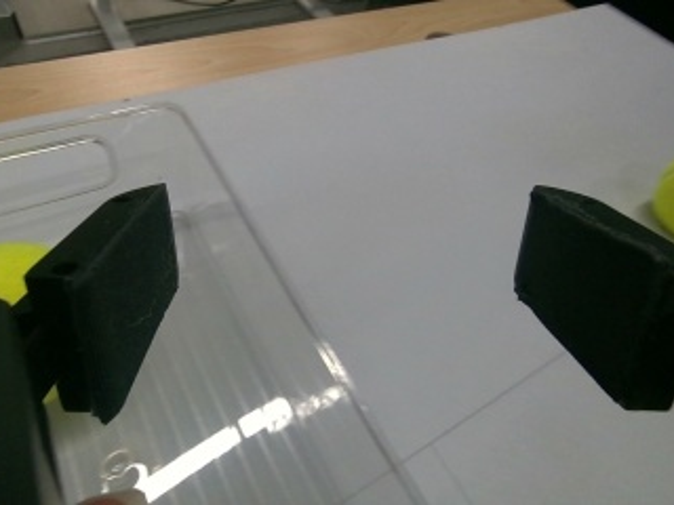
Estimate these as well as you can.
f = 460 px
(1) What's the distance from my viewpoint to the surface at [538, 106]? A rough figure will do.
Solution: Approximately 16 in.
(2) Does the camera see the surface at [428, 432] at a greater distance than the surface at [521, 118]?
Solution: nope
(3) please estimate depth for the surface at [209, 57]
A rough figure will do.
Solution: The depth is 16 in.
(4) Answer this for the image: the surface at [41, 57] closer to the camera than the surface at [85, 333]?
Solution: nope
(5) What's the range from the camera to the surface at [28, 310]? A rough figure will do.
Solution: It's roughly 3 in from the lens.
